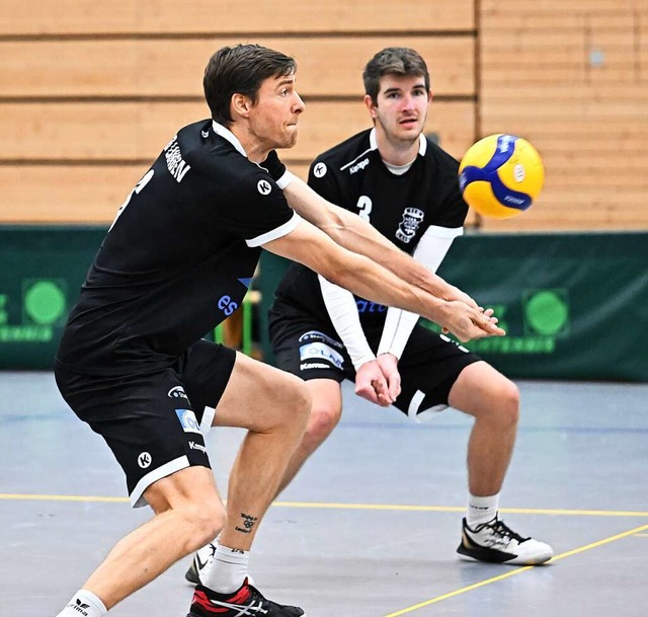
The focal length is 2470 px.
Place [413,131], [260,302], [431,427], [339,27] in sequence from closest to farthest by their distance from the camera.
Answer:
[413,131], [431,427], [260,302], [339,27]

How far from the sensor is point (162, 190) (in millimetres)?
6900

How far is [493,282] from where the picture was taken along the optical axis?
1963 cm

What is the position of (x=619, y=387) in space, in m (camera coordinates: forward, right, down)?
(18.92, 2.26, 0.60)

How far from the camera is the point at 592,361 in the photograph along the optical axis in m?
19.4

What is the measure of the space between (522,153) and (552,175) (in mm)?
15143

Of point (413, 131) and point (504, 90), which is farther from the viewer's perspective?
point (504, 90)

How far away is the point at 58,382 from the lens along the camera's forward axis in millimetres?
7036

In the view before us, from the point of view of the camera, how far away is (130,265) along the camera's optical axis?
6885 mm

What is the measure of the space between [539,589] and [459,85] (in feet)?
52.9

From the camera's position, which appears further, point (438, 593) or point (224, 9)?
point (224, 9)

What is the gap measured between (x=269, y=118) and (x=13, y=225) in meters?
14.6

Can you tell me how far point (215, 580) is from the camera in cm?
759

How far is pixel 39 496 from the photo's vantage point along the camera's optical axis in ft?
37.2

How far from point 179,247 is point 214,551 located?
1.73 metres

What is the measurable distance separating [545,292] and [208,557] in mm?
11369

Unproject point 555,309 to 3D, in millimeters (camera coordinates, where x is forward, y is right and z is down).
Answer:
(19491, 1822, 8)

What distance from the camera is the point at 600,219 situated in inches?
930

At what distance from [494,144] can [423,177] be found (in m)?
0.80

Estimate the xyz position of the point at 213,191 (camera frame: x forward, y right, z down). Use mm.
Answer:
(6757, -303, -318)

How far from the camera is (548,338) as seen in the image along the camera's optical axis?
64.1ft

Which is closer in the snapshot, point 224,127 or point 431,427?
point 224,127

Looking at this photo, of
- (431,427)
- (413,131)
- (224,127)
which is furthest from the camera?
(431,427)
